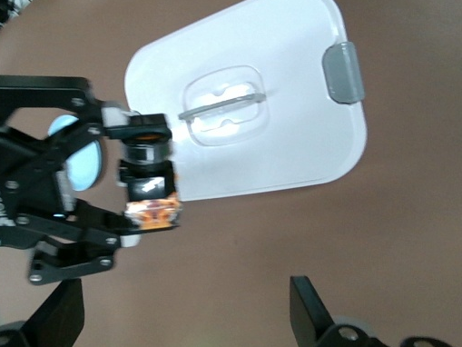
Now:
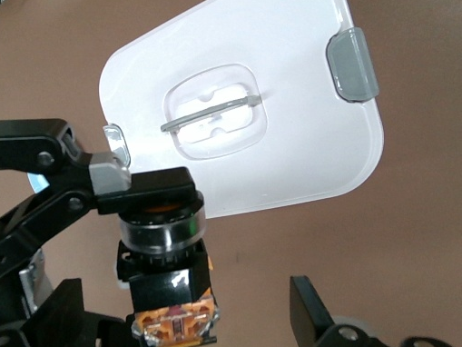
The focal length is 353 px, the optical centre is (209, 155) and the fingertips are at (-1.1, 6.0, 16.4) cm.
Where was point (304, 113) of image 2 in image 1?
[301, 110]
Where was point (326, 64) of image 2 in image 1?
[321, 71]
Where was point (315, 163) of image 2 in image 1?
[306, 153]
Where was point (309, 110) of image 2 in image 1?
[305, 108]
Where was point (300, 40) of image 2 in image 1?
[301, 49]
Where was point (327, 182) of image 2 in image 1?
[314, 171]
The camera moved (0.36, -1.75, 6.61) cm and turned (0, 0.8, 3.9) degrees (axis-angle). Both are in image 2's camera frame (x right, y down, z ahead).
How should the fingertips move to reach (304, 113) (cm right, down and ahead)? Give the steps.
Same point in image 1: (301, 110)
Lens distortion: small, but the parallax is too slight for a reliable depth
Estimated depth ≈ 35.5 cm
Right of the camera = (x - centre x) · depth / focal length = (304 - 209) · 35.5 / 353 = 9.6 cm
Down from the camera = (y - centre y) · depth / focal length = (113 - 155) · 35.5 / 353 = -4.2 cm
Offset = (right, down, depth) - fingertips = (9.6, -4.2, 35.5) - (-1.1, 6.0, 16.4) = (10.7, -10.2, 19.1) cm
Would the fingertips close on that exact spot? no
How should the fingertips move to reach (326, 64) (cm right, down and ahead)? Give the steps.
Same point in image 1: (321, 71)
Lens distortion: small
Without the rotation = (321, 71) rotated by (0, -0.8, -3.9) degrees = (310, 64)
Parallax in x = 310 - 326 = -16 px
Pixels from centre = 310 - 209 = 101 px
Depth = (focal length · move right - pixels from centre · move ahead) / parallax = (353 · 0.36 - 101 · 6.61) / (-16) = (127.08 - 667.61) / (-16) = -540.53 / (-16) = 33.8 cm
Right of the camera = (x - centre x) · depth / focal length = (326 - 209) · 33.8 / 353 = 11.2 cm
Down from the camera = (y - centre y) · depth / focal length = (64 - 155) · 33.8 / 353 = -8.7 cm
Offset = (right, down, depth) - fingertips = (11.2, -8.7, 33.8) - (-1.1, 6.0, 16.4) = (12.3, -14.7, 17.4) cm
Would the fingertips close on that exact spot? no
